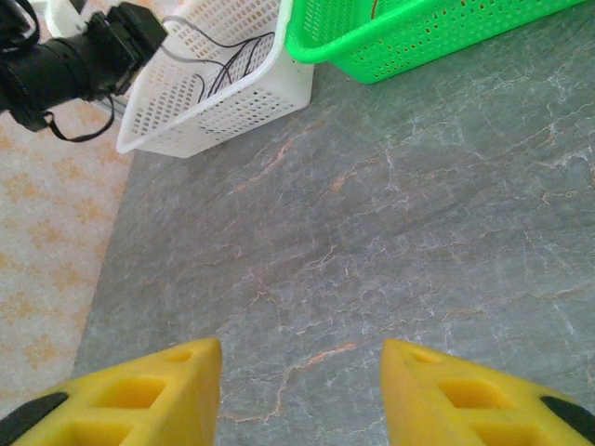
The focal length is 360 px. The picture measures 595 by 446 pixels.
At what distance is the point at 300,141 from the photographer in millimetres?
457

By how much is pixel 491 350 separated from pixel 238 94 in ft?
1.149

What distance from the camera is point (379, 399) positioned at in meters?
0.290

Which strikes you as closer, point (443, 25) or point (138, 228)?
point (443, 25)

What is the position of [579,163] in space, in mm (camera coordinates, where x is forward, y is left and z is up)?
(258, -200, 40)

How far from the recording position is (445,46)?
0.340 meters

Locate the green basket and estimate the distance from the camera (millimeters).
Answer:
(417, 28), 310 millimeters

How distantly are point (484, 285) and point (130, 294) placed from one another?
536 mm

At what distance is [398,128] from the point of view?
1.212 feet

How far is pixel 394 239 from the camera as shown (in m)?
0.330

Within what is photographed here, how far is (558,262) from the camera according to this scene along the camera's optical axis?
24.6 centimetres

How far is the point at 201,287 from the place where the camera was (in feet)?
1.588

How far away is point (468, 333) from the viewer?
10.51 inches

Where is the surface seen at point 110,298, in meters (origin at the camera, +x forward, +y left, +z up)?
(0.635, 0.336, -0.139)

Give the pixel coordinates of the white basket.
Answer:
(215, 93)

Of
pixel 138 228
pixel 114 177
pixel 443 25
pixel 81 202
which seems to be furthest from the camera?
pixel 114 177

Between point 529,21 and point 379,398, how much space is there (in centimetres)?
34.2

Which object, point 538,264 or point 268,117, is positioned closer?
point 538,264

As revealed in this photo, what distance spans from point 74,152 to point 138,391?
2.782 feet
